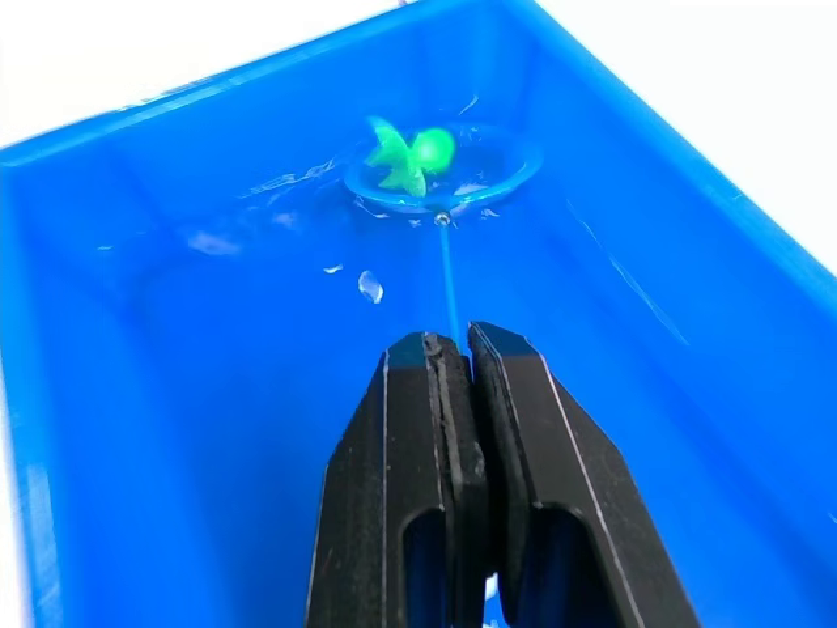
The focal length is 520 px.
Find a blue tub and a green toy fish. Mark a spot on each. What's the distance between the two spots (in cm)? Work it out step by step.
Blue tub: pixel (144, 363), depth ≈ 17.6 cm
Green toy fish: pixel (432, 151), depth ≈ 19.2 cm
Gap across the image ≈ 12.6 cm
Depth gap = 19.2 - 17.6 = 1.6 cm
Straight-line distance = √(gap across the image² + depth gap²) = √(12.6² + 1.6²) = 12.7 cm
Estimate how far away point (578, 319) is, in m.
0.176
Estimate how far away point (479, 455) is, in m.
0.062
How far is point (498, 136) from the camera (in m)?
0.198
